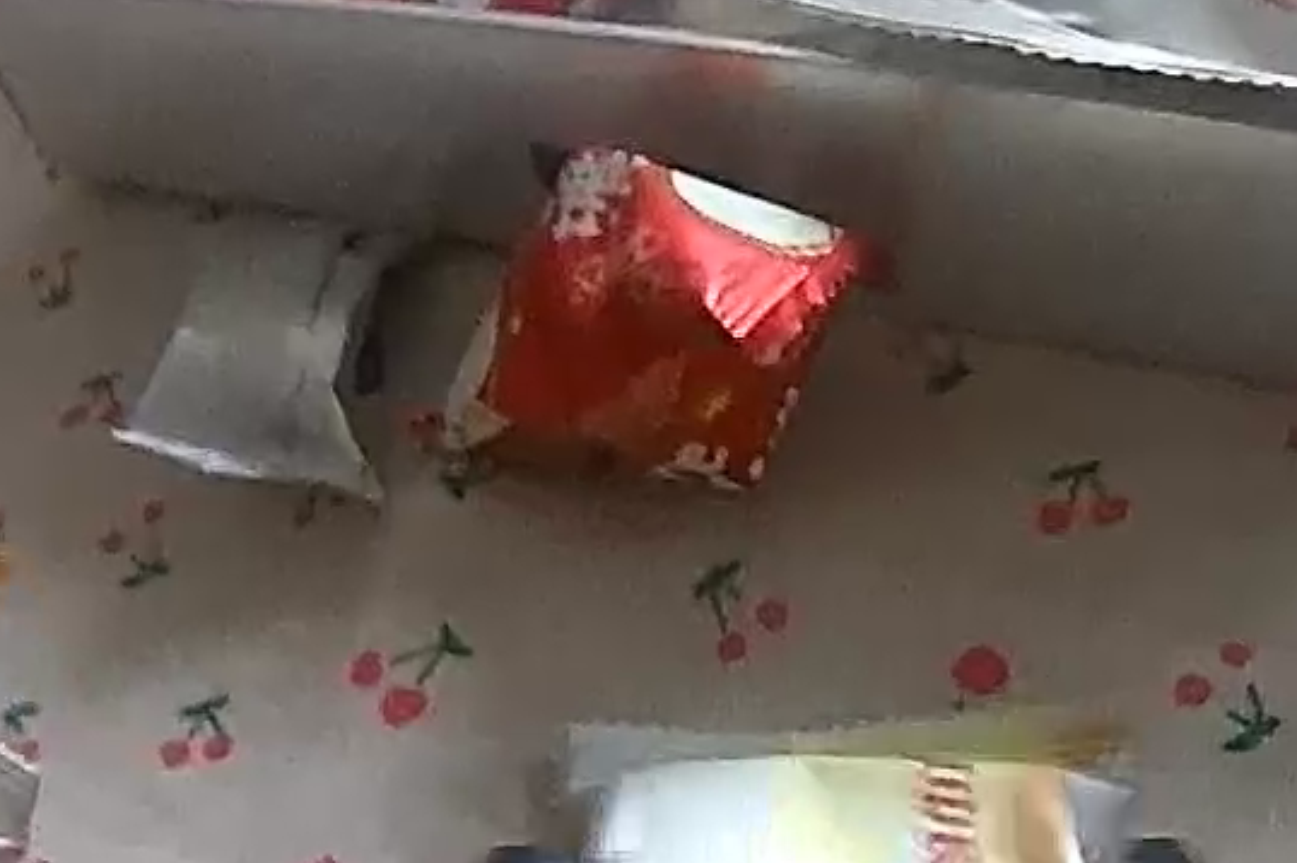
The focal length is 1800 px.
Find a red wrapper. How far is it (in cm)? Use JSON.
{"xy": [666, 304], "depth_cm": 19.5}
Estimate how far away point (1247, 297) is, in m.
0.216
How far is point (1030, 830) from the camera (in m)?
0.139
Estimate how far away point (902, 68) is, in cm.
20.7
